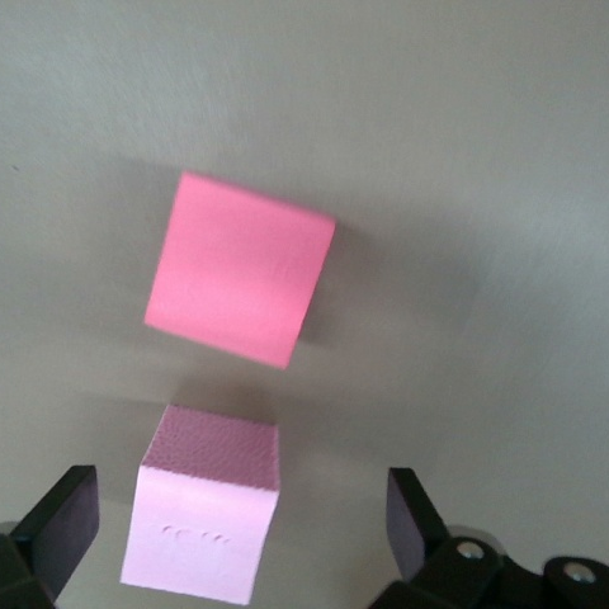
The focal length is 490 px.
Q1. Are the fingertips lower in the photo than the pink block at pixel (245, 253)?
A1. Yes.

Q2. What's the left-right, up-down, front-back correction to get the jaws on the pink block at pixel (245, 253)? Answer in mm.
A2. 0 mm to the right, 81 mm up and 27 mm forward, gripper frame.

